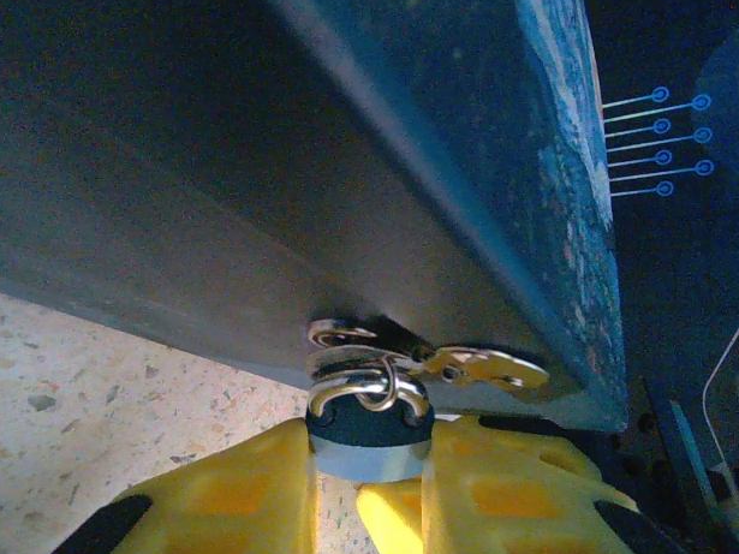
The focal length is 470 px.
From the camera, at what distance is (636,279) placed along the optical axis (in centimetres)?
57.8

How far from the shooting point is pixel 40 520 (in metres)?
0.082

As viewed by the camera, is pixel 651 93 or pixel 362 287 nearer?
pixel 362 287

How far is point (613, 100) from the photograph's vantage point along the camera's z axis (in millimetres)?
575

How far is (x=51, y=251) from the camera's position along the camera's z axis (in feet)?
0.209

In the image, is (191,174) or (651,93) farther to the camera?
(651,93)

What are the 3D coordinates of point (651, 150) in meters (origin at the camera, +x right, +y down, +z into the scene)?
(0.338, -0.151, 0.558)

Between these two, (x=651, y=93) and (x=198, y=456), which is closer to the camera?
(x=198, y=456)

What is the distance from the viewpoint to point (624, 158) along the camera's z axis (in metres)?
0.574

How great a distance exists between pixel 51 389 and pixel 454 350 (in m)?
0.073

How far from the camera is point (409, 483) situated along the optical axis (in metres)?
0.128

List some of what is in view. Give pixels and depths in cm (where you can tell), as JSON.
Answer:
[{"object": "padlock", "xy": [369, 439], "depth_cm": 8.2}, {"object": "dark blue tin", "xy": [340, 170]}]

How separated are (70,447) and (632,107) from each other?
2.142ft

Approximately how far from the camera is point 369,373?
0.080 m

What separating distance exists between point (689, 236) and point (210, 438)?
60.4 centimetres

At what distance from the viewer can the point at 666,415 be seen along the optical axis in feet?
0.487

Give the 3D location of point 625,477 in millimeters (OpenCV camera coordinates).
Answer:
(73, 57, 133)

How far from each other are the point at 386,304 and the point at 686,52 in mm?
644
